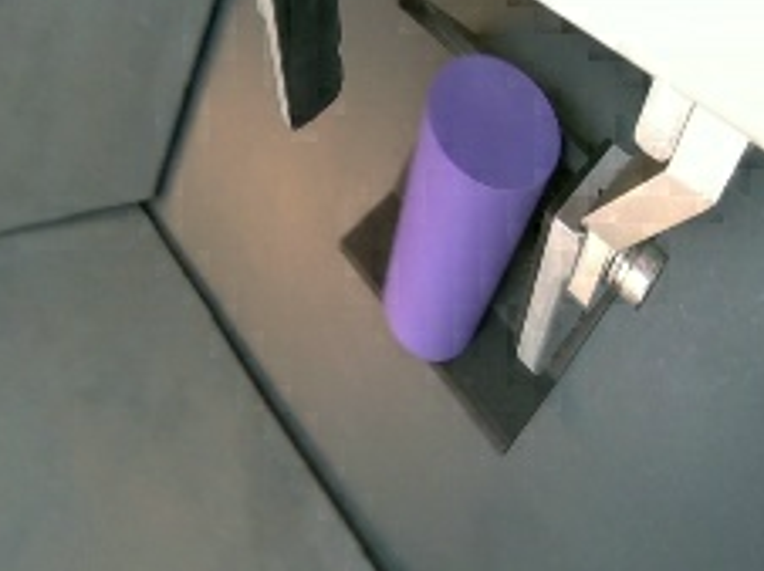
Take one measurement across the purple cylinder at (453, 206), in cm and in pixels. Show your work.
Physical span ≈ 4.7 cm
Edge pixels: (406, 193), (523, 225)
Span in pixels = √((523 - 406)² + (225 - 193)²) = 121 px
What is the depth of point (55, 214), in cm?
41.5
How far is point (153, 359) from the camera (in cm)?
37.9
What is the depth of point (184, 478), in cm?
35.1
